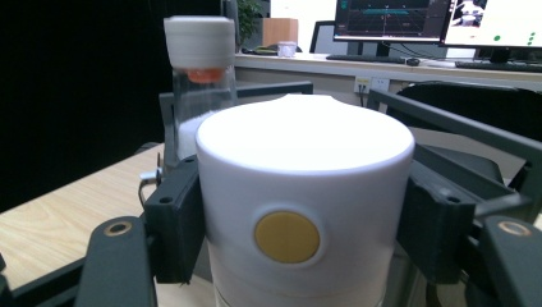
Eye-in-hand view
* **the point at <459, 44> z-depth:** 56.8 inches.
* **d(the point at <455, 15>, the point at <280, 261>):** 70.9 inches.
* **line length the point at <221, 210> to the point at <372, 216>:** 1.5 inches.
